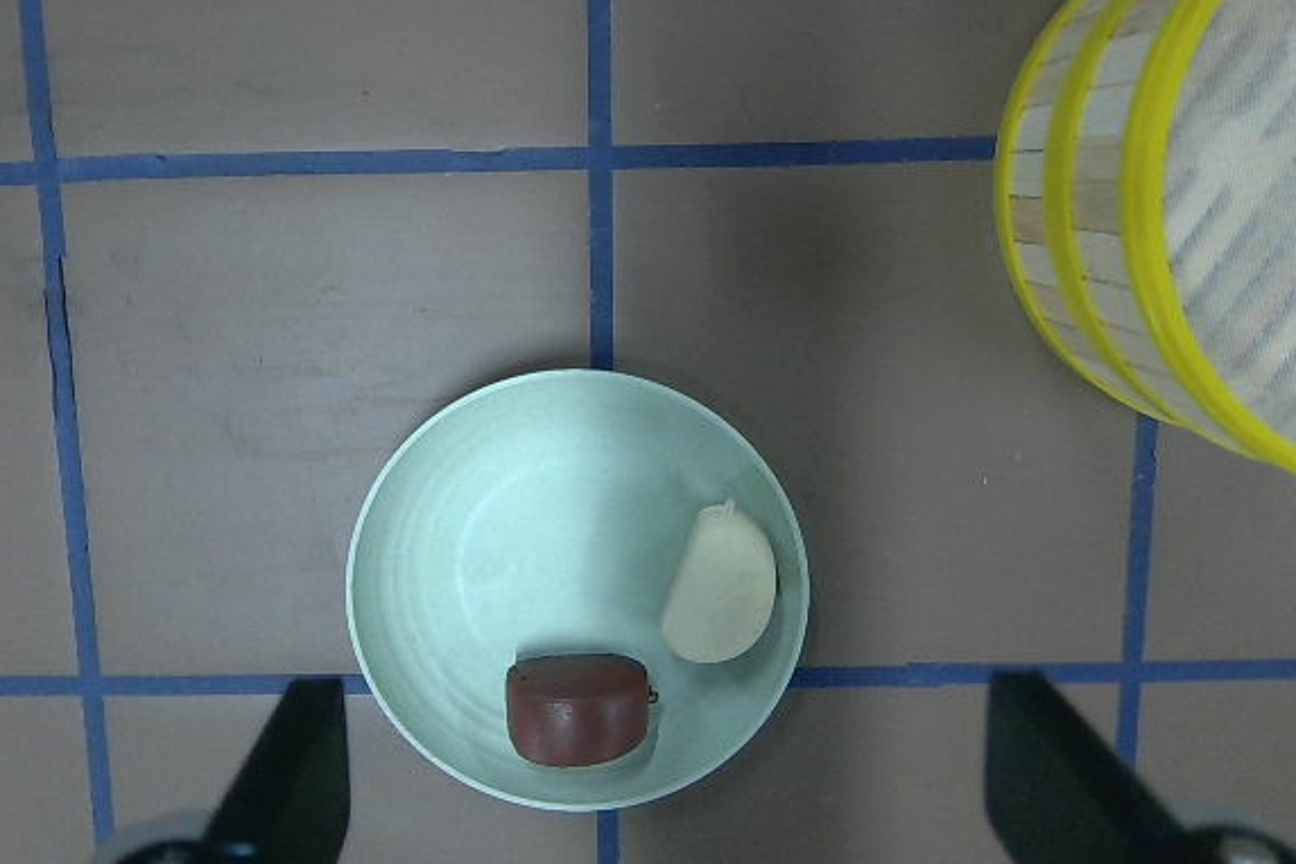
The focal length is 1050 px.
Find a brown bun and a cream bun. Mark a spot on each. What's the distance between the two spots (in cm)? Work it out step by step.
Brown bun: pixel (577, 711), depth ≈ 43.9 cm
Cream bun: pixel (720, 586), depth ≈ 43.4 cm
Gap in the image plane ≈ 8.0 cm
Depth gap = 43.9 - 43.4 = 0.5 cm
Distance = sqrt(gap in the image plane^2 + depth gap^2) = sqrt(8.0^2 + 0.5^2) = 8.0 cm
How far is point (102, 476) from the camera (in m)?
0.473
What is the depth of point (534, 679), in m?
0.453
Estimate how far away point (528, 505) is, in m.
0.469
